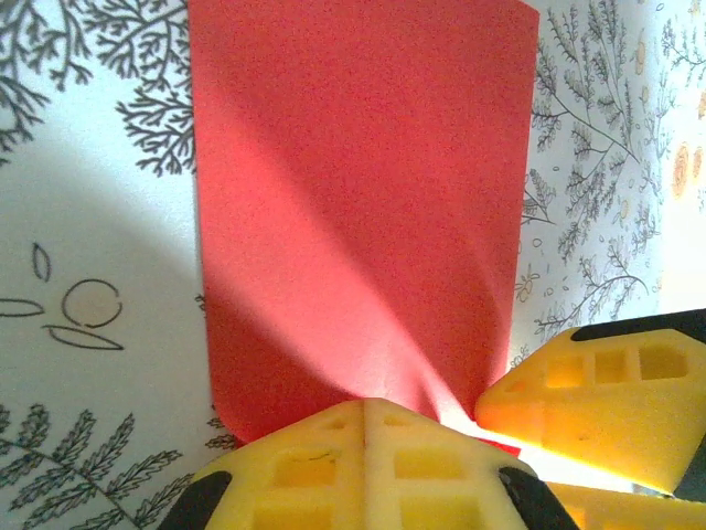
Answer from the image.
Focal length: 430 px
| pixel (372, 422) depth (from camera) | 79 millimetres |
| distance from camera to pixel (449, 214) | 113 millimetres |
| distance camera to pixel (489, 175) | 124 millimetres |
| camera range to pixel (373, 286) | 98 millimetres |
